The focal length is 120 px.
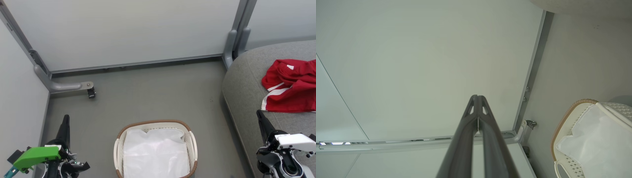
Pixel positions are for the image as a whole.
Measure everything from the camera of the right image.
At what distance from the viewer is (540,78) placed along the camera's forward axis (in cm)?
76.3

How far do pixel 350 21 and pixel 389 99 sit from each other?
0.44 metres

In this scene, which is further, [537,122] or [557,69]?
[537,122]

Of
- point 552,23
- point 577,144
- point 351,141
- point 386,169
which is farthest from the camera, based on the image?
point 351,141

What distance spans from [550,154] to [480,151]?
0.43 meters

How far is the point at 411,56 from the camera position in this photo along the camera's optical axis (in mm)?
645

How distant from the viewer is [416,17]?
22.12 inches

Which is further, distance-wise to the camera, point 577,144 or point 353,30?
point 353,30

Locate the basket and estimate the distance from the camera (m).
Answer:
(565, 128), 0.429 m

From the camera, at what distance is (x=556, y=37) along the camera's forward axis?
0.62 metres

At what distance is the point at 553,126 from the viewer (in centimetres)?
65.6

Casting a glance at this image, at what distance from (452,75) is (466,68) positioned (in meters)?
0.09

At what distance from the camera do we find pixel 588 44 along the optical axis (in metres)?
0.46

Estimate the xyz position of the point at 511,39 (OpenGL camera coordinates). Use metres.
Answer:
(0.208, 0.264, -0.654)

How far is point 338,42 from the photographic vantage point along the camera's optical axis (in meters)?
0.56

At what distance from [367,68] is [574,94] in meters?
1.04

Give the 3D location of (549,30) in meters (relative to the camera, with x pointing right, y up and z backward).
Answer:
(0.427, 0.326, -0.673)

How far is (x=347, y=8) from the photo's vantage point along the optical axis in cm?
50.7
